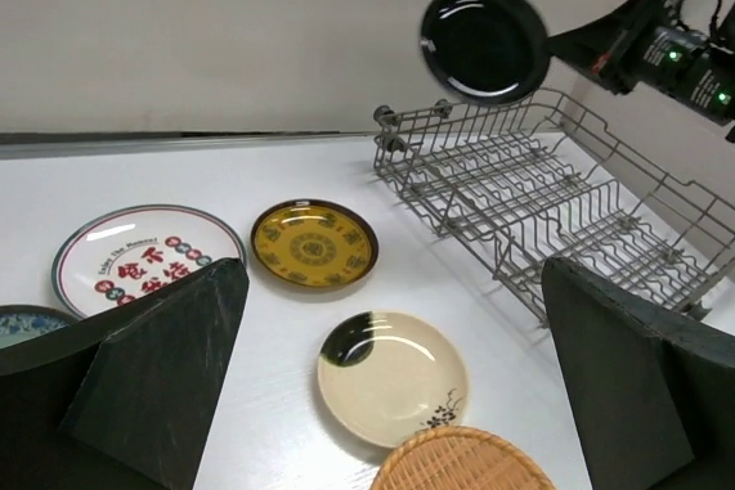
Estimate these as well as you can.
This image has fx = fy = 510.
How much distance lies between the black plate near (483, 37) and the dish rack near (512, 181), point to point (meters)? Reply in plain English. The distance of the black plate near (483, 37) from the dish rack near (512, 181) is about 0.339 m.
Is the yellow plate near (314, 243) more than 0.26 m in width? Nope.
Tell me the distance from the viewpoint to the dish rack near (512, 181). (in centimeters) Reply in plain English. The dish rack near (512, 181) appears at a camera distance of 83.7 cm.
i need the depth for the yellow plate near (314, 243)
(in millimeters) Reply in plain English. From the viewpoint of this photo, the yellow plate near (314, 243) is 611 mm away.
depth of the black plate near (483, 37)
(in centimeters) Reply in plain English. The black plate near (483, 37) appears at a camera distance of 54.1 cm.
